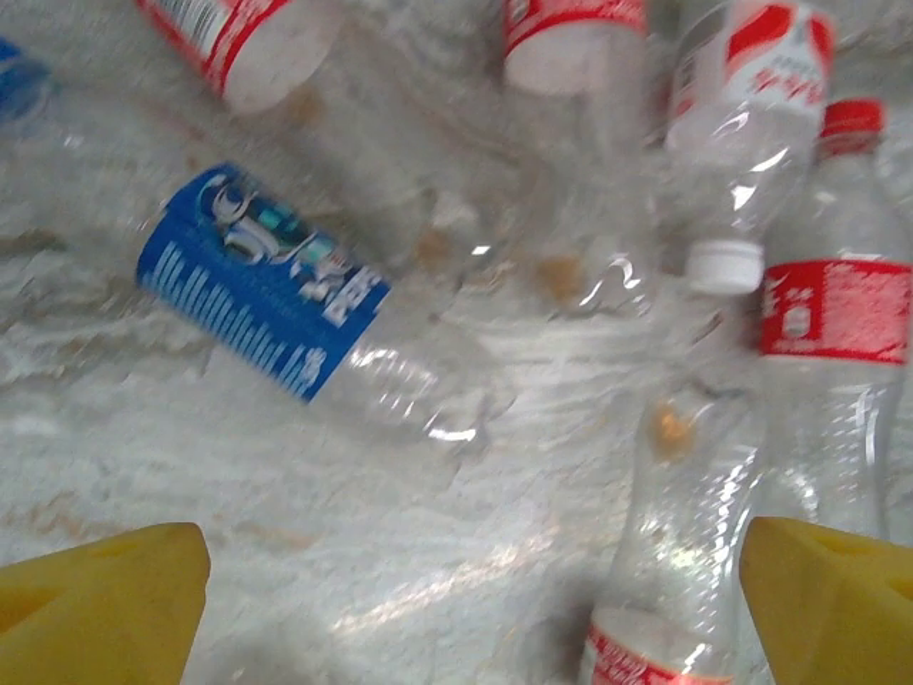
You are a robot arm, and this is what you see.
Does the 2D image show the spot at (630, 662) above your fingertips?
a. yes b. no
b
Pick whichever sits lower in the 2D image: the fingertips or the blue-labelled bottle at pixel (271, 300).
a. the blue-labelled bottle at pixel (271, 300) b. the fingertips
b
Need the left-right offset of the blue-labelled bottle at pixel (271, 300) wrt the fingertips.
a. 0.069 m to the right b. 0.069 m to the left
b
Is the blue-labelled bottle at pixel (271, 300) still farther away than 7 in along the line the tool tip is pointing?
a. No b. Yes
a
